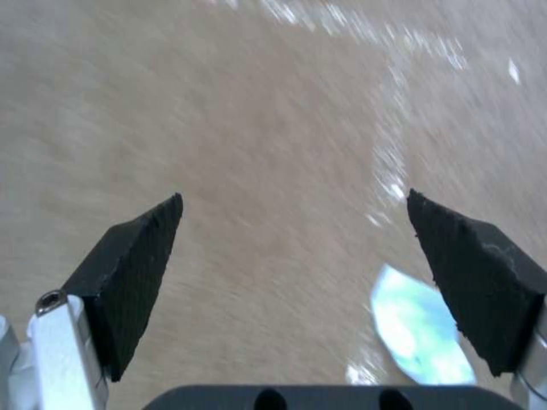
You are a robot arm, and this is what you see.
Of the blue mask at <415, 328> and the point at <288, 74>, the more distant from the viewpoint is the point at <288, 74>.
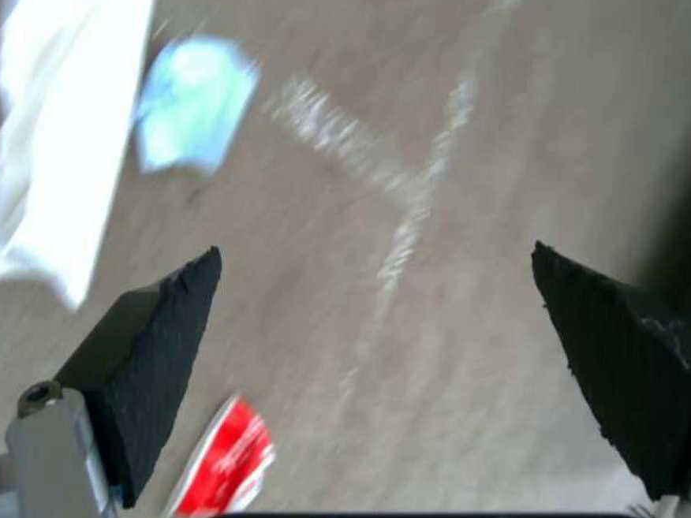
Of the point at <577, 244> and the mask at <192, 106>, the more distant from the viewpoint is the point at <577, 244>.
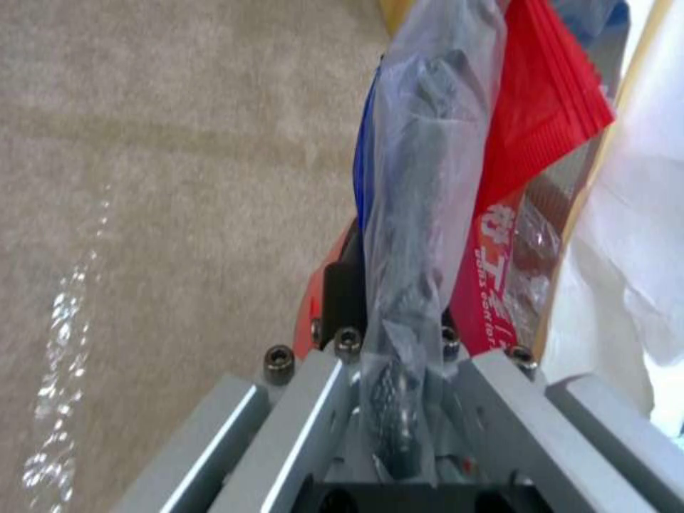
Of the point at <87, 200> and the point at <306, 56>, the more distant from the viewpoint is the point at <306, 56>.
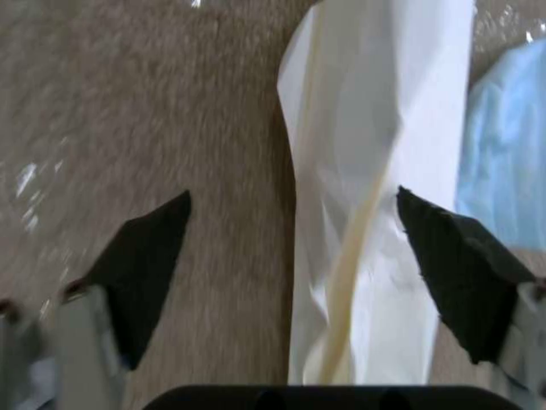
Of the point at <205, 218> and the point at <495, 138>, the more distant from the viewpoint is the point at <495, 138>.
